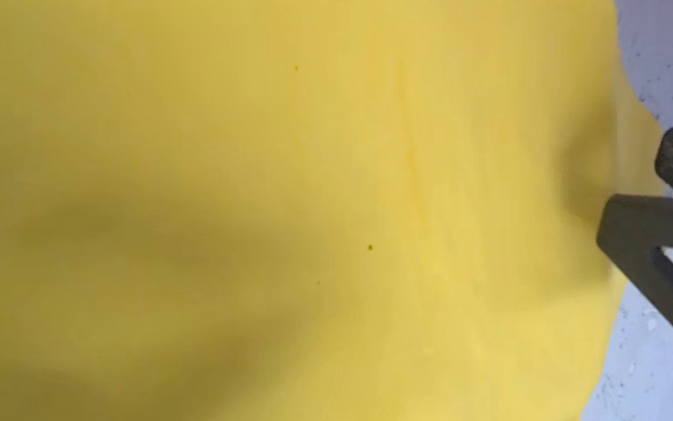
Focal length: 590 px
straight-line distance the paper napkin @ [100, 103] to the point at [321, 214] - 49 mm
how much farther the point at [550, 210] is than the point at [321, 214] - 41 mm
nearest pick (the paper napkin @ [100, 103], the point at [507, 152]) - the paper napkin @ [100, 103]
true distance the point at [67, 141] to the point at [550, 210] - 129 mm
